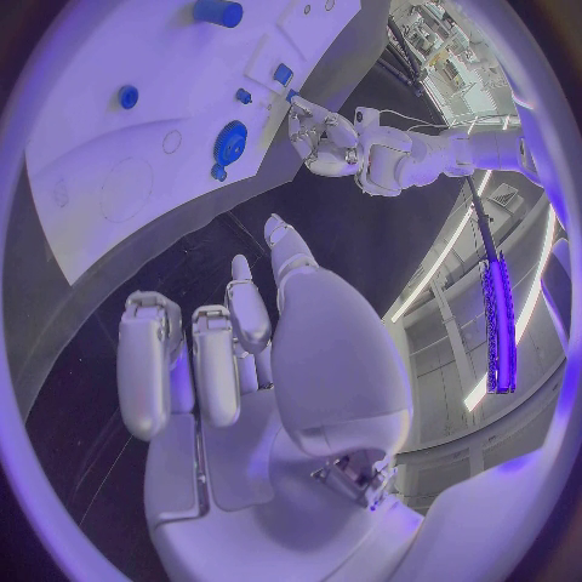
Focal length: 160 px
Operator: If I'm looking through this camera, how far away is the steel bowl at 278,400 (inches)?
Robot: Not in this picture.
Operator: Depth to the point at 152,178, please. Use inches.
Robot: 5.1 inches.
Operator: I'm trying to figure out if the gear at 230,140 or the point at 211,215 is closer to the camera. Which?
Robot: The gear at 230,140.
